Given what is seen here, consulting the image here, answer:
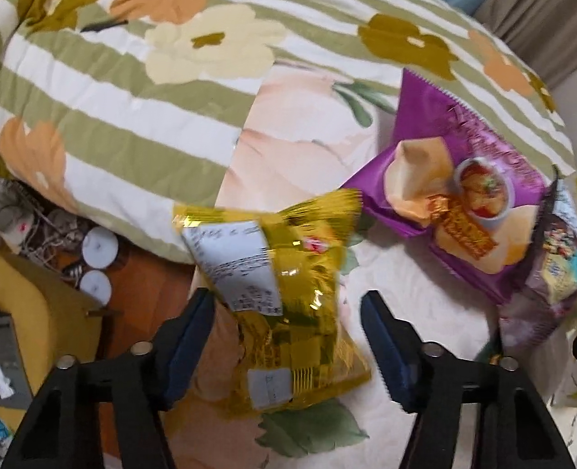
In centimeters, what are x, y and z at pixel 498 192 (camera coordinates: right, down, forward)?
(10.1, -1.9, 10.6)

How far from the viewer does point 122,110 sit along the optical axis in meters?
0.363

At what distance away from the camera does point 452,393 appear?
5.6 centimetres

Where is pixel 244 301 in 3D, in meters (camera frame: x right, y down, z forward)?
(-0.016, 0.025, 0.100)

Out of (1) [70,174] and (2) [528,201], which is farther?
(1) [70,174]

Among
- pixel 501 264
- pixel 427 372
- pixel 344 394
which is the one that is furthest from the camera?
pixel 344 394

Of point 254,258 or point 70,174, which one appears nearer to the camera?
point 254,258

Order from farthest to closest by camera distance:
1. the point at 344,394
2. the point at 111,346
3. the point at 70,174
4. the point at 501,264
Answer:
the point at 111,346 → the point at 70,174 → the point at 344,394 → the point at 501,264

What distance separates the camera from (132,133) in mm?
362

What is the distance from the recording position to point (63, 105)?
1.085 ft

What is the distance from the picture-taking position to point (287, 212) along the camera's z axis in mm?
122

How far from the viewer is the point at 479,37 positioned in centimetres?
55.4

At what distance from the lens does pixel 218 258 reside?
0.100 metres

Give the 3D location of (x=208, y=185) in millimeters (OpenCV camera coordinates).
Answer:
(-110, -67, 372)

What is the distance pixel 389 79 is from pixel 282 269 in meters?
0.503

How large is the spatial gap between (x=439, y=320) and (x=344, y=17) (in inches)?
25.14

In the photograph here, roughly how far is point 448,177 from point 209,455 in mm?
200

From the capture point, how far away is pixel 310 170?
0.572 ft

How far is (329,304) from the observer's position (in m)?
0.107

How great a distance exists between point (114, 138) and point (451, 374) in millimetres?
469

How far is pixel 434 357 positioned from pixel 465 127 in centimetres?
10.8

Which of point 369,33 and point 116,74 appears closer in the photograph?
point 116,74

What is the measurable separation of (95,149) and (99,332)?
522 millimetres
